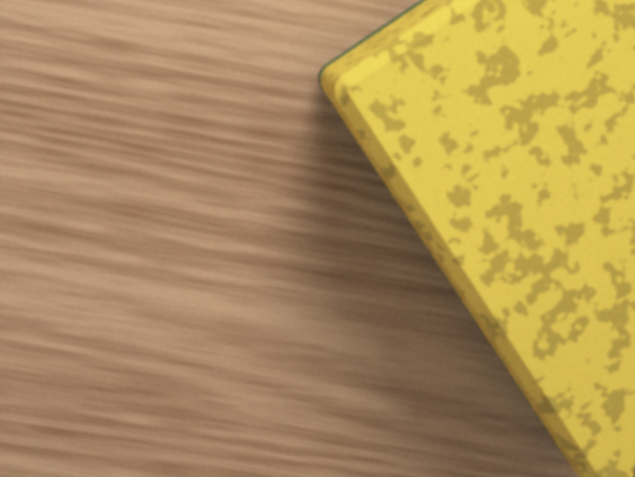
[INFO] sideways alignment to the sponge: right 1.9 in
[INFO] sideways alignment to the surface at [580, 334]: right 1.9 in
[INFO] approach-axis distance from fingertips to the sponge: 1.3 in
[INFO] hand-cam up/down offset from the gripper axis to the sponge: up 1.1 in
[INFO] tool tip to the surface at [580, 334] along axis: 1.1 in
